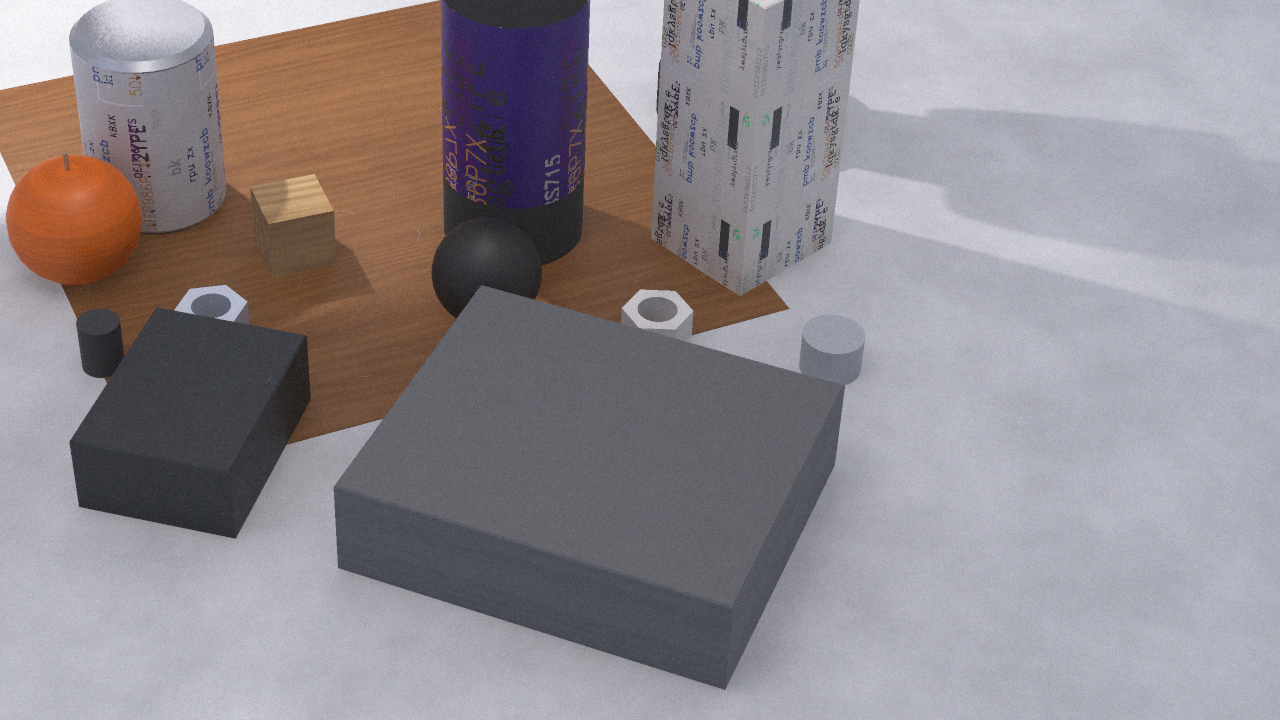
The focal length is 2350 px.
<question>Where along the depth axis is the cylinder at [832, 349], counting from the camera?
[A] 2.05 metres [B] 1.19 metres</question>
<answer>[B] 1.19 metres</answer>
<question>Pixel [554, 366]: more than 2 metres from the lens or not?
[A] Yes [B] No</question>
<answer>[B] No</answer>
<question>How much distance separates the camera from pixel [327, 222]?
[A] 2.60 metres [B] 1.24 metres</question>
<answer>[B] 1.24 metres</answer>
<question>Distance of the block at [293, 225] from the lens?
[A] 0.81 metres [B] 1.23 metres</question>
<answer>[B] 1.23 metres</answer>
